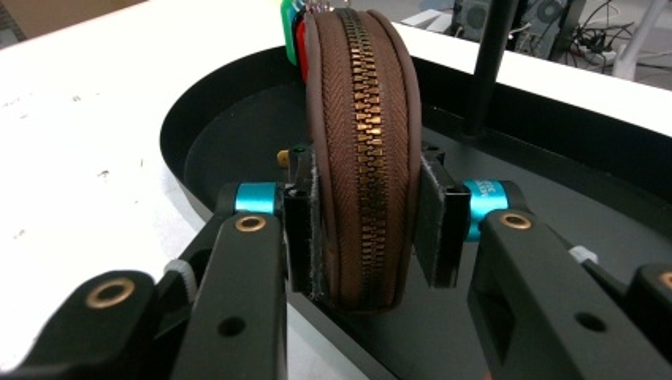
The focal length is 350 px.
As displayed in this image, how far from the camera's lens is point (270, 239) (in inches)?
2.73

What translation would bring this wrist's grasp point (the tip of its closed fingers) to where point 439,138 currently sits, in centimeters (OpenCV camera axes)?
(5.2, -3.9, 8.9)

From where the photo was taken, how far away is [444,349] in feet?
0.402

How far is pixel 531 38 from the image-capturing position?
135.5cm

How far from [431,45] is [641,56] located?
1.702m

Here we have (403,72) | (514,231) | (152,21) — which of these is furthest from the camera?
(152,21)

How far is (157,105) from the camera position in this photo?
0.262 metres

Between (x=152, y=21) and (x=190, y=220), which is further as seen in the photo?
(x=152, y=21)

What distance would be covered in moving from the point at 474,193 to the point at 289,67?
0.196 metres

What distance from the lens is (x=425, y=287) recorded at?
13.9cm

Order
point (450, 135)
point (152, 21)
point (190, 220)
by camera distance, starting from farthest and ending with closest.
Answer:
point (152, 21), point (450, 135), point (190, 220)

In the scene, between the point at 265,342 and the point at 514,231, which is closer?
the point at 265,342

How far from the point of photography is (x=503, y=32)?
0.514 feet

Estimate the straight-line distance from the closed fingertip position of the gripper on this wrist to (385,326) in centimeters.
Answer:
4.8

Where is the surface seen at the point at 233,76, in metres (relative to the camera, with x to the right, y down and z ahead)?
(-0.069, -0.077, 0.233)

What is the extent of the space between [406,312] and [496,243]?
72mm

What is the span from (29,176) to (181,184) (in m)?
0.135

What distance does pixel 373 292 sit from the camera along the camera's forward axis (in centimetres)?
10.2

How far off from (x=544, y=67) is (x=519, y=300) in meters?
0.288

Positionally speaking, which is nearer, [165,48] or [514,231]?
[514,231]

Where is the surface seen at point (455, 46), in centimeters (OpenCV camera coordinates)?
(11.1, -13.3, 31.5)

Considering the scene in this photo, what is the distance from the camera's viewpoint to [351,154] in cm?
9.2

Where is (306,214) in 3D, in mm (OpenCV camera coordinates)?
(-7, 6, 84)

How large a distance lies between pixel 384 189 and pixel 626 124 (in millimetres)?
135

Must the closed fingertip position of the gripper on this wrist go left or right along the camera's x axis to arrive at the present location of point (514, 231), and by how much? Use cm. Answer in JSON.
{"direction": "right", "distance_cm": 2.9}

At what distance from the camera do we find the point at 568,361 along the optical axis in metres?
0.047

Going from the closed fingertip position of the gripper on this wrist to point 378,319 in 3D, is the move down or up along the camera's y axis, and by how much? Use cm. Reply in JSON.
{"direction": "down", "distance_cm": 4.1}
